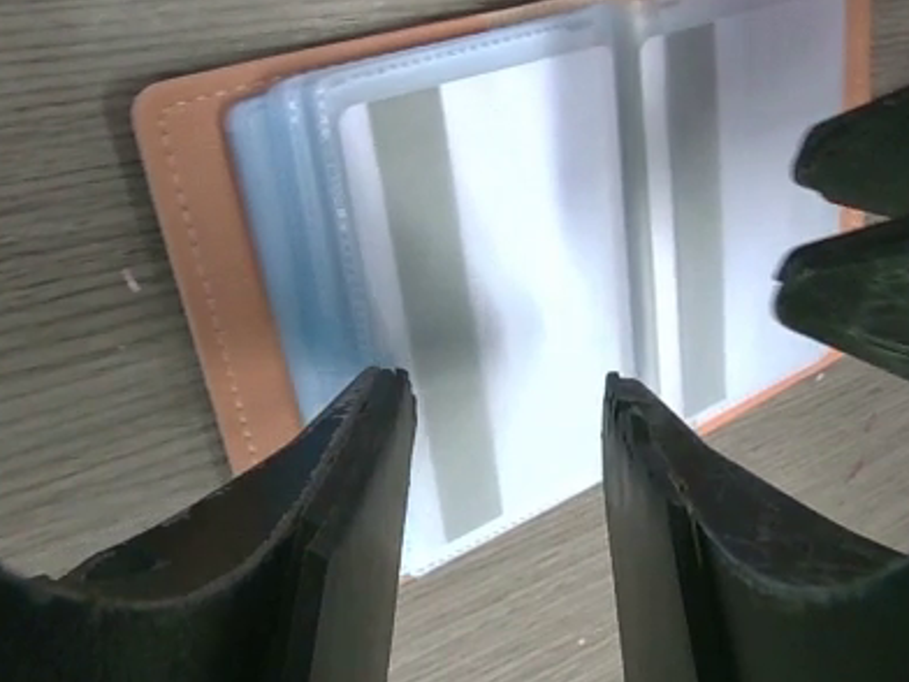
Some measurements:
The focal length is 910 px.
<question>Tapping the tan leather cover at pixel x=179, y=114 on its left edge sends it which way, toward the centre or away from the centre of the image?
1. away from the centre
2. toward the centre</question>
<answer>2</answer>
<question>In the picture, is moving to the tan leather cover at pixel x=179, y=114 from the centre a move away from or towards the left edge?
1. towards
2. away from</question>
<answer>1</answer>
